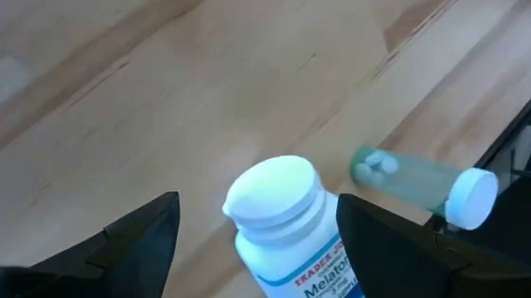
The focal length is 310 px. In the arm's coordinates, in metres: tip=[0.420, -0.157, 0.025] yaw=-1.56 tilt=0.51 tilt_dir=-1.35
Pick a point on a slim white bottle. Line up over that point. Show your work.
Slim white bottle: at (279, 207)
Where the gripper would land: (217, 177)
Offset right in the picture ≈ 0.011 m
Offset up in the picture ≈ -0.005 m
Picture right, in the arm's axes = (cos(yaw), sin(yaw)) = (cos(-1.56), sin(-1.56)) = (0.011, -1.000)
Picture up, in the arm's axes = (-sin(yaw), cos(yaw)) = (1.000, 0.011)
Move = offset right · picture right + offset up · picture up = 0.011 · (0.011, -1.000) + (-0.005) · (1.000, 0.011) = (-0.005, -0.011) m
New position = tip + move = (0.420, -0.157) + (-0.005, -0.011) = (0.415, -0.168) m
Distance to move = √((-0.005)² + (-0.011)²) = 0.012 m
Lined up before the move (within 0.02 m)? 0.012 < 0.02, so yes
